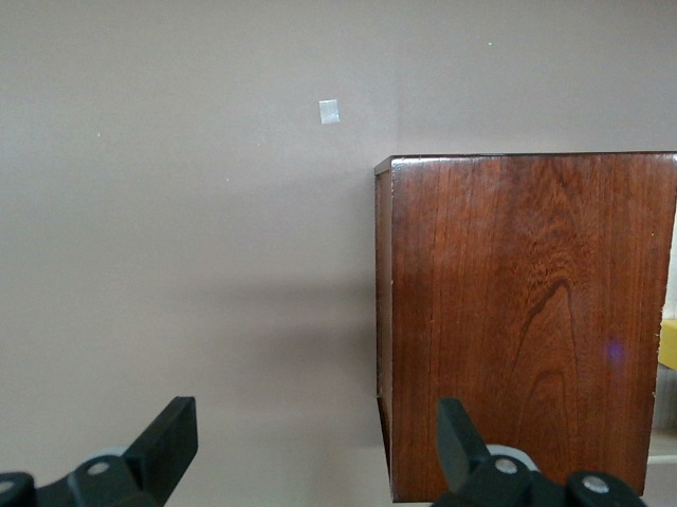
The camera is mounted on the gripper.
Can you tell me which is farther away, pixel (474, 101) or pixel (527, 453)? Answer: pixel (474, 101)
How much distance separates the camera from pixel (110, 426), in millimetres? Answer: 622
Distance between pixel (527, 453) and pixel (638, 98) please
[millimetres] Answer: 484
